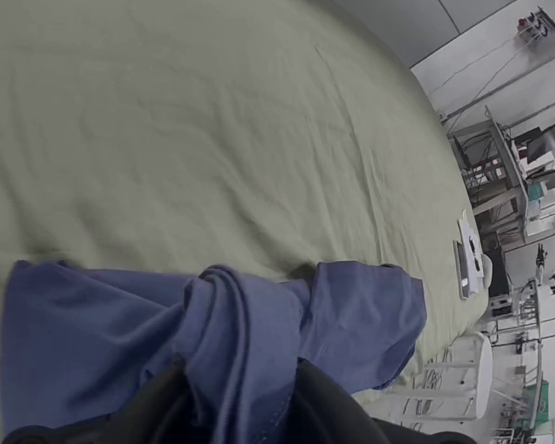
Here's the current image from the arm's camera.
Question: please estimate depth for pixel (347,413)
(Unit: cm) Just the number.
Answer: 6.1

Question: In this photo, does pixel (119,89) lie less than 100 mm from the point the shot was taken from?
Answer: Nope

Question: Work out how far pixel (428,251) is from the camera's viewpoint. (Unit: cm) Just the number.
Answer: 46.4

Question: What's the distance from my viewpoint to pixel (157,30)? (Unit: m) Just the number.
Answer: 0.214

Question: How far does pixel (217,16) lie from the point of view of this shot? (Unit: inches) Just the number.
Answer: 11.1

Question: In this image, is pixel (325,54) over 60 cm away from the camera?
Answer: Nope

